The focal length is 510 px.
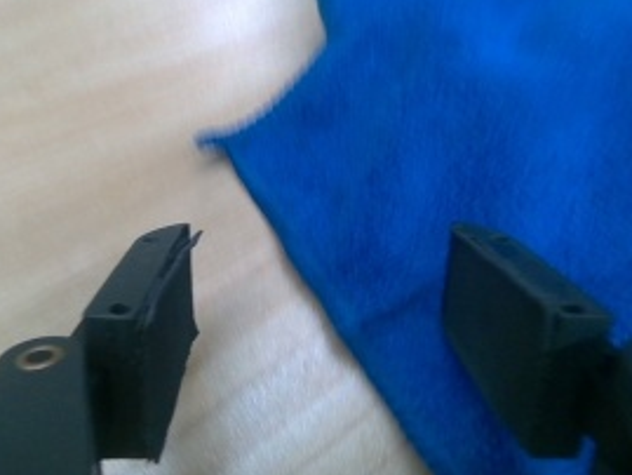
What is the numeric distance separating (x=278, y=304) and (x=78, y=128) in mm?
80

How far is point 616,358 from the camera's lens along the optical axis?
7.0 centimetres

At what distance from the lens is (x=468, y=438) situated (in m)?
0.10

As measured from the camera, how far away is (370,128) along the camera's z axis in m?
0.12

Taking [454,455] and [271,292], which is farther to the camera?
[271,292]

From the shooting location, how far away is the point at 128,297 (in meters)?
0.07

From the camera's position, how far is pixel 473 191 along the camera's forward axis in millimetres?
108

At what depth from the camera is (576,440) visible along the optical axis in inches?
2.95

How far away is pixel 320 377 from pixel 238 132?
70 mm

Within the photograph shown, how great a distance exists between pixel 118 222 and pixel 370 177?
6.5 centimetres

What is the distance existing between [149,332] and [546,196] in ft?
0.27

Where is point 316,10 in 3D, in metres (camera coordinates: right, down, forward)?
(0.000, -0.078, 0.175)

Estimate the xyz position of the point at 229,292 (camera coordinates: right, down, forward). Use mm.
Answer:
(-21, 13, 120)

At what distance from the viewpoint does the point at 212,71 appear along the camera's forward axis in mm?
157

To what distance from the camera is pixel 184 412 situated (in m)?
0.11

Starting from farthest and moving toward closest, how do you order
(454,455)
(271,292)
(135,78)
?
(135,78)
(271,292)
(454,455)

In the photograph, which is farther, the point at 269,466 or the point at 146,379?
the point at 269,466

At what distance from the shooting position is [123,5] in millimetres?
170

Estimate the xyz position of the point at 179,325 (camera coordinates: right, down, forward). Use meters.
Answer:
(-0.023, 0.015, 0.084)

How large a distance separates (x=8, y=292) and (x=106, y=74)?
0.248ft

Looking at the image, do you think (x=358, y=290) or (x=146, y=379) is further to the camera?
(x=358, y=290)

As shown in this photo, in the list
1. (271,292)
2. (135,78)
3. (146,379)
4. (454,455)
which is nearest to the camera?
(146,379)

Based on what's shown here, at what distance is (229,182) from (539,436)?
9.3 centimetres
